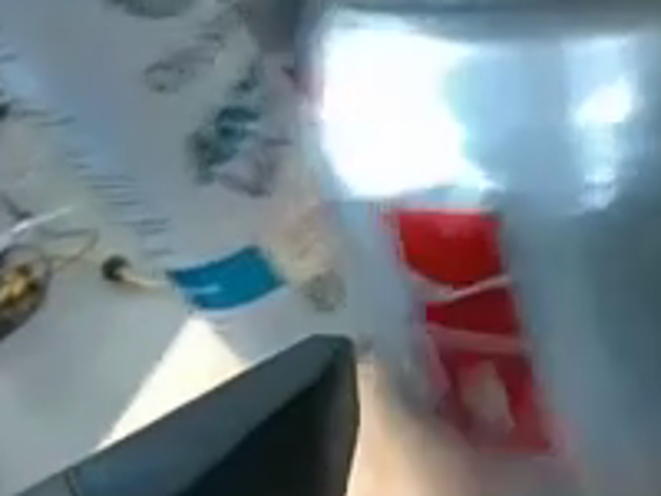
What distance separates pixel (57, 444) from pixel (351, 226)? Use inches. around 92.4 inches
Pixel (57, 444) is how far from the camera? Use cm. around 234.4 centimetres
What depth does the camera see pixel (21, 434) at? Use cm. around 245.4 centimetres
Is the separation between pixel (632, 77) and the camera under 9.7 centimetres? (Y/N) Y
